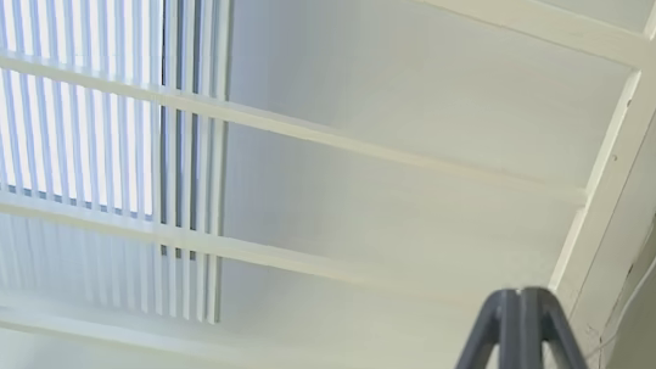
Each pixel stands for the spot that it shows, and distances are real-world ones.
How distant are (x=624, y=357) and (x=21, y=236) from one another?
3.283 ft

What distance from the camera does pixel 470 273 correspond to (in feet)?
3.576

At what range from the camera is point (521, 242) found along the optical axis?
104.8 centimetres

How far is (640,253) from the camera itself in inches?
35.91

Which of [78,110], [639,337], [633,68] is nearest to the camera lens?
[633,68]

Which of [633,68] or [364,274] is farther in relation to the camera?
[364,274]

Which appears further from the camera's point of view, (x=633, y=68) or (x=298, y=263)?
(x=298, y=263)

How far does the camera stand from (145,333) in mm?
1137

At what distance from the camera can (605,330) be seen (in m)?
0.991

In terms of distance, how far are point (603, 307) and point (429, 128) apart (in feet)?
1.519

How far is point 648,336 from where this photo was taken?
827 mm

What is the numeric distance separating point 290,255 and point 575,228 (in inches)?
15.78

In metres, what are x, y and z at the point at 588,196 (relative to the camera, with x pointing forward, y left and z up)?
(0.741, -0.339, -0.011)

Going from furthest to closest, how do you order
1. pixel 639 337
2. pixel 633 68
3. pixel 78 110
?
pixel 78 110, pixel 639 337, pixel 633 68

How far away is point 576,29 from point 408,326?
0.662 m

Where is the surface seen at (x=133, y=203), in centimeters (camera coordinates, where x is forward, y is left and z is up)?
(103.5, 28.7, -3.5)

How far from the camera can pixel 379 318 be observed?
1133 millimetres

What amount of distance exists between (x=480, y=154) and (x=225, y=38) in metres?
0.416

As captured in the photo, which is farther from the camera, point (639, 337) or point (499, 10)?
point (639, 337)

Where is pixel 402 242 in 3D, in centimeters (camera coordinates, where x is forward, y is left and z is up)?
(109.5, -13.4, -10.5)

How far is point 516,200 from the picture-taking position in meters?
1.010

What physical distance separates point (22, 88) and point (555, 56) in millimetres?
764

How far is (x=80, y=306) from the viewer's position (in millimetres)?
1142
